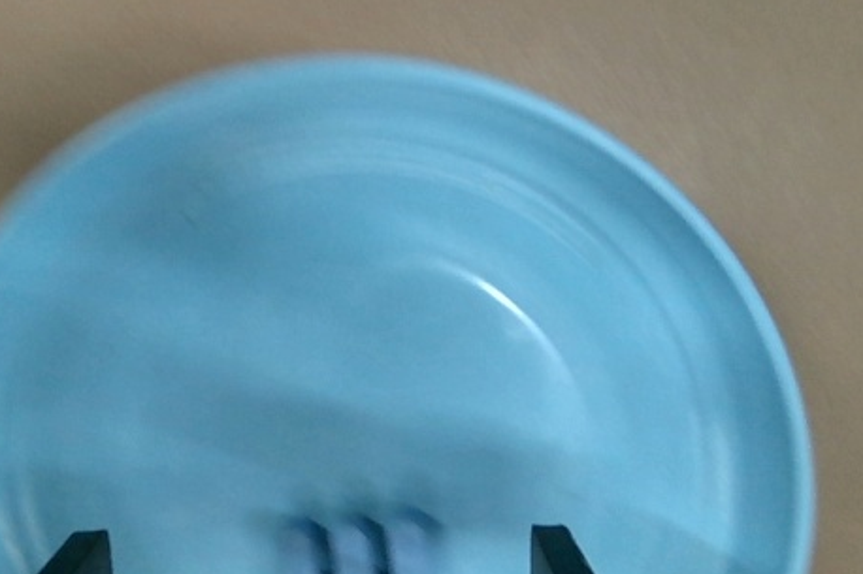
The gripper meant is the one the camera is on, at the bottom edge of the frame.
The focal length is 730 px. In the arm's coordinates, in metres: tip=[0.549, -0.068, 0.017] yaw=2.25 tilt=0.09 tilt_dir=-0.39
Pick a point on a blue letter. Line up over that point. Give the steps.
Blue letter: pixel (362, 552)
Where the gripper would land: (331, 514)
Gap right in the picture ≈ 0.007 m
Gap up in the picture ≈ -0.010 m
Picture right, in the arm's axes = (cos(yaw), sin(yaw)) = (cos(2.25), sin(2.25)) = (-0.628, 0.778)
Picture up, in the arm's axes = (-sin(yaw), cos(yaw)) = (-0.778, -0.628)
Move = gap right * picture right + gap up * picture up = 0.007 * (-0.628, 0.778) + (-0.010) * (-0.778, -0.628) = (0.003, 0.012) m
Goal = tip + move = (0.549, -0.068) + (0.003, 0.012) = (0.552, -0.056) m
Length of the move = sqrt(0.003^2 + 0.012^2) = 0.012 m
Lined up before moving (within 0.02 m)? 0.012 < 0.02, so yes
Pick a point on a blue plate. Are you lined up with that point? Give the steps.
Blue plate: pixel (667, 358)
Where the gripper would land: (331, 514)
Gap right in the picture ≈ 0.077 m
Gap up in the picture ≈ 0.042 m
Picture right, in the arm's axes = (cos(yaw), sin(yaw)) = (cos(2.25), sin(2.25)) = (-0.628, 0.778)
Picture up, in the arm's axes = (-sin(yaw), cos(yaw)) = (-0.778, -0.628)
Move = gap right * picture right + gap up * picture up = 0.077 * (-0.628, 0.778) + 0.042 * (-0.778, -0.628) = (-0.081, 0.034) m
Goal = tip + move = (0.549, -0.068) + (-0.081, 0.034) = (0.468, -0.034) m
Length of the move = sqrt((-0.081)^2 + 0.034^2) = 0.088 m
Lined up (within 0.02 m)? 0.088 >= 0.02, so no
